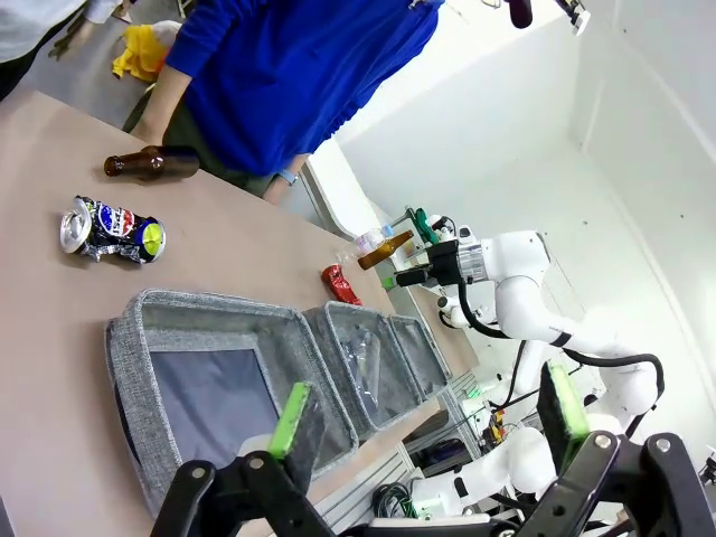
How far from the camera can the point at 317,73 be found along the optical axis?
726 millimetres

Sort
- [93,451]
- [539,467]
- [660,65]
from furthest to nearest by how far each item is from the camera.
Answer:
[660,65], [539,467], [93,451]

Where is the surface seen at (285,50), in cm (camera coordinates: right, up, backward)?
(-13.5, 41.6, -66.9)

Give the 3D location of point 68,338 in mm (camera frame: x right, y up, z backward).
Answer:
(-276, -61, -314)

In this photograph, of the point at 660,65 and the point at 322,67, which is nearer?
the point at 322,67

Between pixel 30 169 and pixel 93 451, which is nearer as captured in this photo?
pixel 93 451

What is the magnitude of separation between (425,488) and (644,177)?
3.241 meters

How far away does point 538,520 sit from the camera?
0.065 m

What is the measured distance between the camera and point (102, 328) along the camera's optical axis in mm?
359

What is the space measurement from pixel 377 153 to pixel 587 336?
2.172 meters

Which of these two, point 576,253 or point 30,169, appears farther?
point 576,253

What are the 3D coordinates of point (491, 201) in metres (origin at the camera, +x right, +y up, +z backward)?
(1.280, 0.701, -3.727)

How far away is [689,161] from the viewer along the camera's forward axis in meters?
2.181

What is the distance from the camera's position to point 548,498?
0.231 ft

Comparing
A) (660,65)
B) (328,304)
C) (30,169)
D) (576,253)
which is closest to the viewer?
(30,169)

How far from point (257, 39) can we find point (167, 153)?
0.985 feet

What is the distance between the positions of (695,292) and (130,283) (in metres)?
3.811

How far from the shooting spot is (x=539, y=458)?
33.57 inches

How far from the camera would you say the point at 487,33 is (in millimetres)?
2100

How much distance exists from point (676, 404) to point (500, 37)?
3.246 meters

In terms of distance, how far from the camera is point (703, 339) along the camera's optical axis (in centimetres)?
259.7

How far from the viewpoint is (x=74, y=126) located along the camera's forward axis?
43.4 centimetres

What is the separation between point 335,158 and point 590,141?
2921mm
